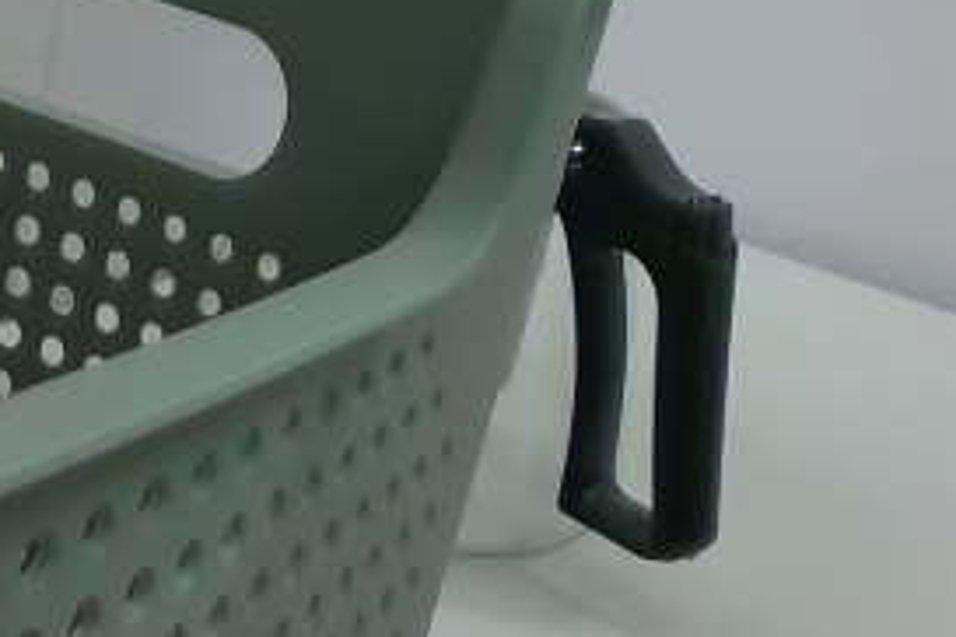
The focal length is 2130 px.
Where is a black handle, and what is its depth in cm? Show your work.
Position in the image: (621, 204)
Edges: (646, 124), (646, 554)
Size in pixels = 554 - 124 = 430 px
Real size ≈ 10.6 cm
Depth = focal length · real size / size in pixels = 2130 · 10.6 / 430 = 52.5 cm
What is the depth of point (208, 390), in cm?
19.6
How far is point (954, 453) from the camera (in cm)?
70.7
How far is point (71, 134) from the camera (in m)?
0.386
